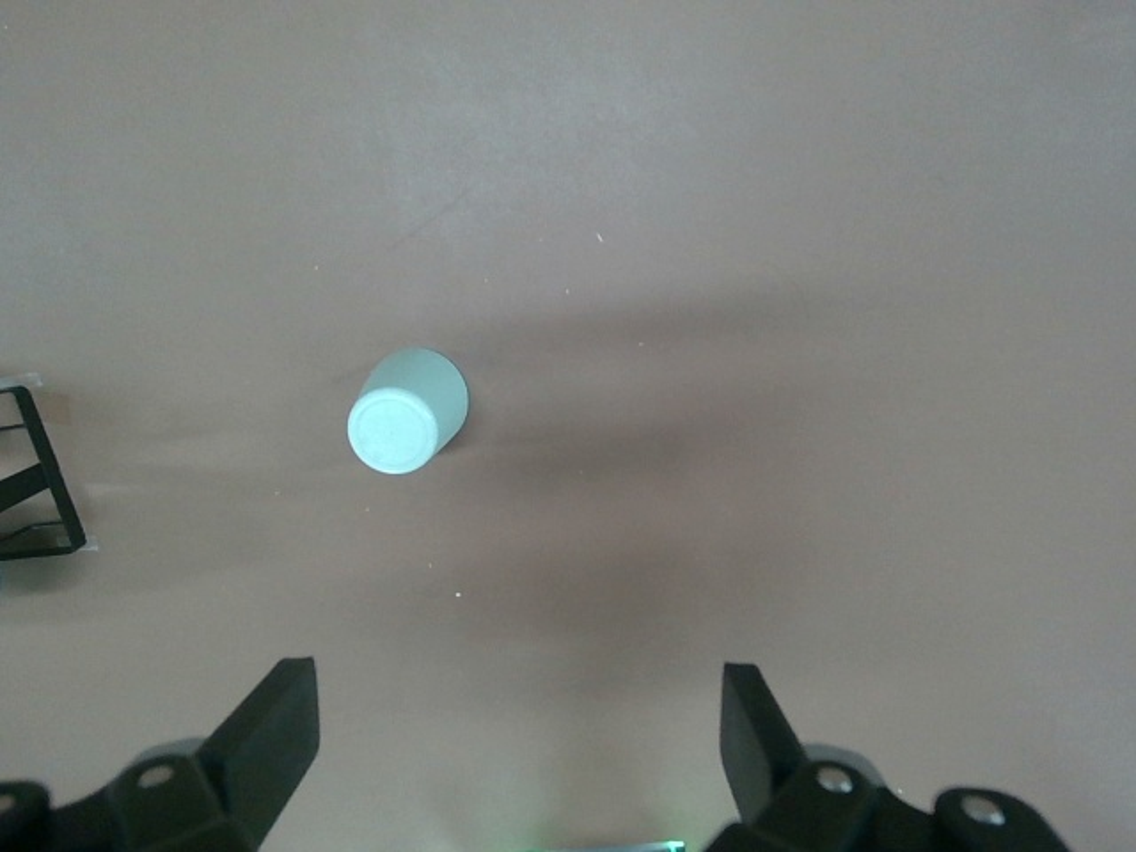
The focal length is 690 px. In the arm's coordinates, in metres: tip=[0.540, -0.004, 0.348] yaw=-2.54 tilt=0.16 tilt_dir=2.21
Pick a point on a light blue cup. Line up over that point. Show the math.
Light blue cup: at (412, 407)
Where the gripper would land: (549, 380)
Error right in the picture ≈ -0.082 m
Error up in the picture ≈ 0.003 m
Picture right, in the arm's axes = (cos(yaw), sin(yaw)) = (cos(-2.54), sin(-2.54)) = (-0.824, -0.566)
Picture up, in the arm's axes = (-sin(yaw), cos(yaw)) = (0.566, -0.824)
Move = error right × picture right + error up × picture up = -0.082 × (-0.824, -0.566) + 0.003 × (0.566, -0.824) = (0.069, 0.044) m
New position = tip + move = (0.540, -0.004) + (0.069, 0.044) = (0.609, 0.040) m
Length of the move = √(0.069² + 0.044²) = 0.082 m
Already lined up (within 0.02 m)? 0.082 ≥ 0.02, so no
